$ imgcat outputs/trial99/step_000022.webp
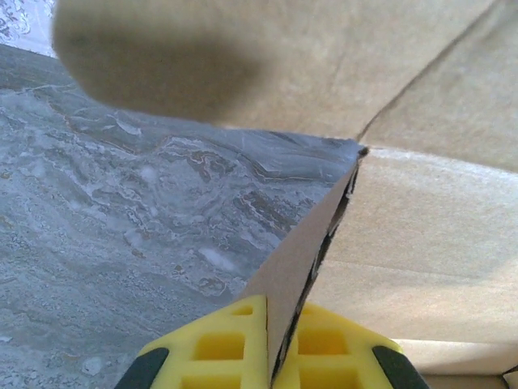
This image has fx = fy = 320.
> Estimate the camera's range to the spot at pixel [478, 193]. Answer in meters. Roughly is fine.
0.08
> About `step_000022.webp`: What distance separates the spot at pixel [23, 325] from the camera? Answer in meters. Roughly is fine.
0.19
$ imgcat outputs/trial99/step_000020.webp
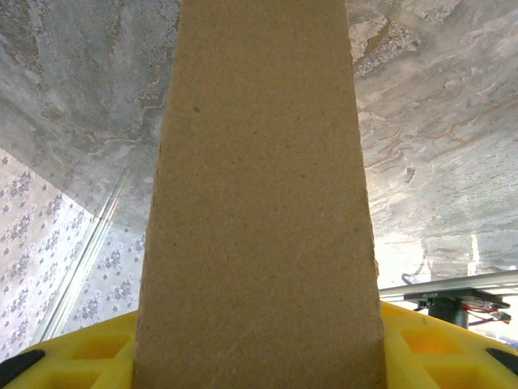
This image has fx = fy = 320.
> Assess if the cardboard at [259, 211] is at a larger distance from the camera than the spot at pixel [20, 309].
no
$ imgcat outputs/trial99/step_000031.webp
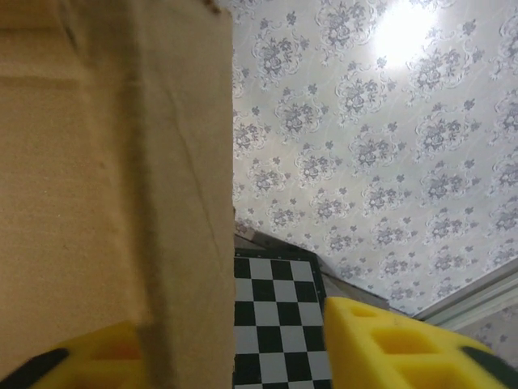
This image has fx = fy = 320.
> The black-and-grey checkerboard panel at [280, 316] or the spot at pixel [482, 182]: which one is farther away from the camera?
black-and-grey checkerboard panel at [280, 316]
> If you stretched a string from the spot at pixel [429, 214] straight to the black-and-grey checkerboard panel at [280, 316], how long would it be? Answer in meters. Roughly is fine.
0.29
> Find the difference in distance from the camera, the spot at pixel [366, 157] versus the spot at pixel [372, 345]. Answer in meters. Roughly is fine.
0.39
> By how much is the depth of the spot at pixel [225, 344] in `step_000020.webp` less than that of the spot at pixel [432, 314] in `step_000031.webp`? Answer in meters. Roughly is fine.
0.57
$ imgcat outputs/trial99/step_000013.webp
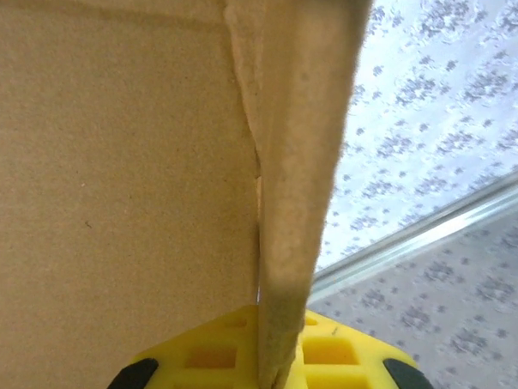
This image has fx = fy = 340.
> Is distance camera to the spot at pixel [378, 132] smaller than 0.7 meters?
yes
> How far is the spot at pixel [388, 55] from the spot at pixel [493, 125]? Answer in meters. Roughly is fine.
0.20
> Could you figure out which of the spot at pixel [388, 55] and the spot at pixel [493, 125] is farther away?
spot at pixel [493, 125]
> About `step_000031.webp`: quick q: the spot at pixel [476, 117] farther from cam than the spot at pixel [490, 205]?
no
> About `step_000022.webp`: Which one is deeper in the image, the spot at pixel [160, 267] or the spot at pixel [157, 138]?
spot at pixel [157, 138]
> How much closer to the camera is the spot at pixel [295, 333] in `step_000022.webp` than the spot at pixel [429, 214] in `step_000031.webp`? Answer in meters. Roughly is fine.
0.42
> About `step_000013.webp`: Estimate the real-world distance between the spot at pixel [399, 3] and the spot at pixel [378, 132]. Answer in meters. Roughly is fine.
0.16
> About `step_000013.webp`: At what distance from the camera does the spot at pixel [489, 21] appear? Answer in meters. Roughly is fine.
0.35
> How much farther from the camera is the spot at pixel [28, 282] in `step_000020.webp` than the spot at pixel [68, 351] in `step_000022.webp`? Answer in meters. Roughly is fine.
0.46
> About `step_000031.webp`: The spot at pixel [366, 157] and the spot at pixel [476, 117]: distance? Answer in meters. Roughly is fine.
0.14
